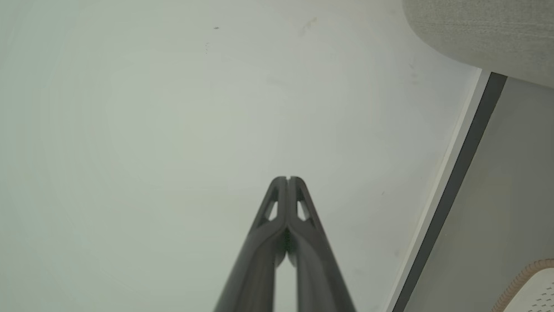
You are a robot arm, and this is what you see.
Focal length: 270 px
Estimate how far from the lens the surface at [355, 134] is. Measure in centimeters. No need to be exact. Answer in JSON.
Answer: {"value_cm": 58}
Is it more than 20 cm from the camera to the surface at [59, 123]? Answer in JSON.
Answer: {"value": true}
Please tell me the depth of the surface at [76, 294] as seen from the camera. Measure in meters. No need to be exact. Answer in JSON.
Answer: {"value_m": 0.79}
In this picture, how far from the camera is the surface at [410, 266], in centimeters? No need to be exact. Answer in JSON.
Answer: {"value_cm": 74}
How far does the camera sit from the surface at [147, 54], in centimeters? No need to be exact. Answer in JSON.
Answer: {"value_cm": 52}
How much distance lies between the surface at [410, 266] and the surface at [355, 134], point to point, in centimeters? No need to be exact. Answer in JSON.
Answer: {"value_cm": 45}
